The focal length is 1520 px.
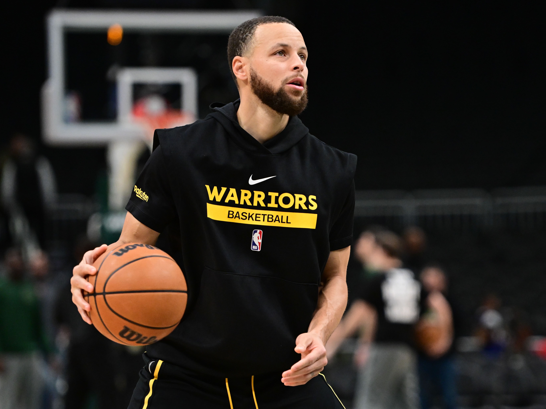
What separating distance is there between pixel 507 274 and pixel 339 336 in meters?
13.9

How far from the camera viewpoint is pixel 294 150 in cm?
604

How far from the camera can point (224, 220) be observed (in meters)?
5.72

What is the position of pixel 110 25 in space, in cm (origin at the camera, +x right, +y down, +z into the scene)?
(-188, -208, 1761)

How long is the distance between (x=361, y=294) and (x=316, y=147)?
10566 millimetres

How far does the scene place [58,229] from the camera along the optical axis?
31.3m

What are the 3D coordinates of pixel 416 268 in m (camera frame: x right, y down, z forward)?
(1.67, 0.75, 17.66)

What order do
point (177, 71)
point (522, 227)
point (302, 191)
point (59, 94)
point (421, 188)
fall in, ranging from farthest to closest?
point (421, 188) > point (522, 227) > point (177, 71) > point (59, 94) > point (302, 191)

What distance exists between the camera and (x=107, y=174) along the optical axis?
20.8 m

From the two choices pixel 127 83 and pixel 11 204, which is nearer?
pixel 127 83

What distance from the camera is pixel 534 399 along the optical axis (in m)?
19.4

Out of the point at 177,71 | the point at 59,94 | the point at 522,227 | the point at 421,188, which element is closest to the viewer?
the point at 59,94

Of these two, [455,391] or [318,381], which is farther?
[455,391]

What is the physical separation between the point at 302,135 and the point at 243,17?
11.7 m

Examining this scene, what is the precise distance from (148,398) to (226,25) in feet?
41.1

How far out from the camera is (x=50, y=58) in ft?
57.3

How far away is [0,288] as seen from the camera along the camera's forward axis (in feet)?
53.9

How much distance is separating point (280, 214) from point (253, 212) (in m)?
0.10

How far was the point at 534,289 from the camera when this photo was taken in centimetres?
2827

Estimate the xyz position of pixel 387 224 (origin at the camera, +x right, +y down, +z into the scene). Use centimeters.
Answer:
(229, 40, 3033)

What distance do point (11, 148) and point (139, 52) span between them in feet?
9.63

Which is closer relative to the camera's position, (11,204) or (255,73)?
(255,73)

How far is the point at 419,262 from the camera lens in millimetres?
18032
